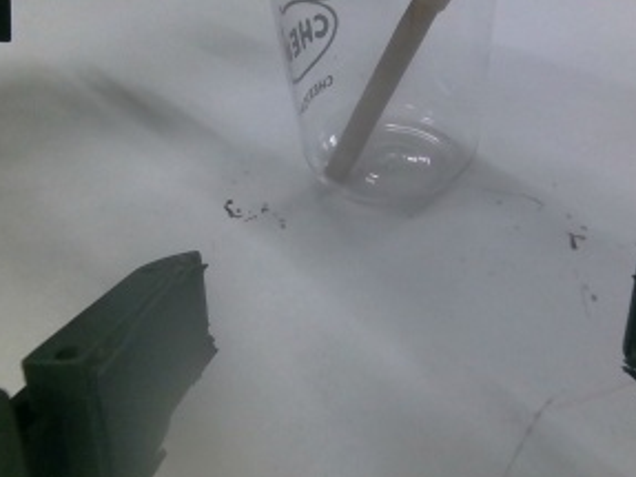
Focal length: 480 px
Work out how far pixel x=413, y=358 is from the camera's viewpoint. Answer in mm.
140 millimetres.

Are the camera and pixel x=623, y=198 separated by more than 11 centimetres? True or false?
True.

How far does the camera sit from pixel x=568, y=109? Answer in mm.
214 millimetres.

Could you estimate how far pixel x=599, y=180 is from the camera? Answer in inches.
7.0 inches.

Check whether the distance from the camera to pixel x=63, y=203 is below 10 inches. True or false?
True.

